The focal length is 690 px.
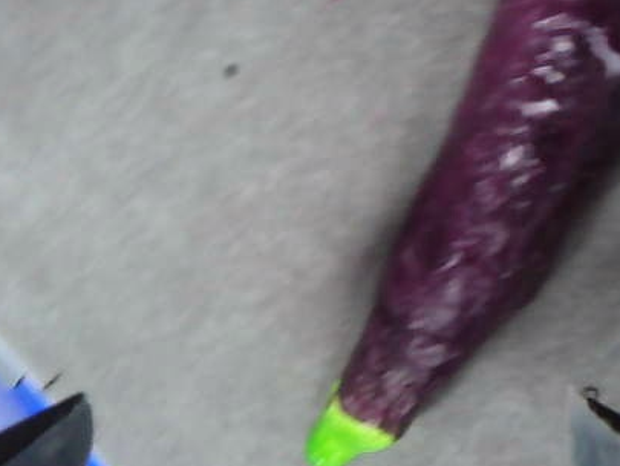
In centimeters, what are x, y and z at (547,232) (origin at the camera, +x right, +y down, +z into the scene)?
(5.0, 0.0, 14.4)

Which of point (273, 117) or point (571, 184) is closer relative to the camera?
point (571, 184)

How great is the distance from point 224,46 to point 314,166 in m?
0.039

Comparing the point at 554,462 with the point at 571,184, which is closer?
the point at 571,184

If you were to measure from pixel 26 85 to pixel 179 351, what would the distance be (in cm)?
8.7

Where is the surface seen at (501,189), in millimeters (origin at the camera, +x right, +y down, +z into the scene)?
(39, -9, 139)

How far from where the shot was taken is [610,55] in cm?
12.9

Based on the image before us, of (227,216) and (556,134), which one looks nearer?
(556,134)

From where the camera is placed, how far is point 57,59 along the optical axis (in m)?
0.199

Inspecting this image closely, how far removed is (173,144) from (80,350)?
0.071 metres

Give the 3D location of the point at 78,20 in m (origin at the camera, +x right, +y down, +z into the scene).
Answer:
(-0.062, -0.057, 0.195)

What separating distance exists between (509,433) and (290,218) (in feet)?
0.271

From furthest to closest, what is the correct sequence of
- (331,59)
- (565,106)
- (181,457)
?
(181,457)
(331,59)
(565,106)

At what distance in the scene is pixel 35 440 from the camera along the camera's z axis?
0.351 ft

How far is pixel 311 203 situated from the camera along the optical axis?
0.608 ft

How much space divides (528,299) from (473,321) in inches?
1.19

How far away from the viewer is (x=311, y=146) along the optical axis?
18.3cm

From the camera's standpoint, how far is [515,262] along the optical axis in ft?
0.475

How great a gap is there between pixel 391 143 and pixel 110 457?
131 millimetres

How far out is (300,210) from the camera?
7.34 inches

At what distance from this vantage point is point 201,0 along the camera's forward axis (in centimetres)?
18.5

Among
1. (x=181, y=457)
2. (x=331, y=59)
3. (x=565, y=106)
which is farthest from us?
(x=181, y=457)

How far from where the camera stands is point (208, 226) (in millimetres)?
194
